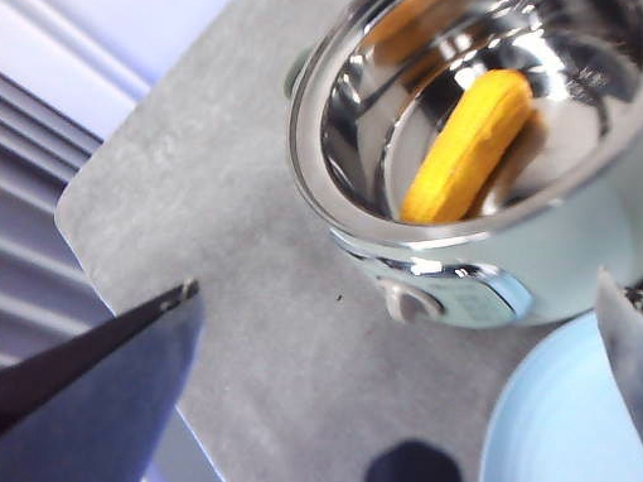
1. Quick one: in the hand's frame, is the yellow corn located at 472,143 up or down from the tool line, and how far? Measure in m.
0.032m down
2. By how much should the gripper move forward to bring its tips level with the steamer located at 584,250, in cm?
About 13.5cm
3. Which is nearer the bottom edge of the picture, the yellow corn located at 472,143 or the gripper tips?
The gripper tips
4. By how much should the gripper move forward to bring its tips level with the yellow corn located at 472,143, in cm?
About 22.9cm
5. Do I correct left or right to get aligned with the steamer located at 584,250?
Right
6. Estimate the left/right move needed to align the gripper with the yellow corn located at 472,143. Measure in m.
0.043m to the right
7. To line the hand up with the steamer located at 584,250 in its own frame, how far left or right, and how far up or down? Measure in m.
0.089m to the right / 0.059m down
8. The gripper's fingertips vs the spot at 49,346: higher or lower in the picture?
Higher
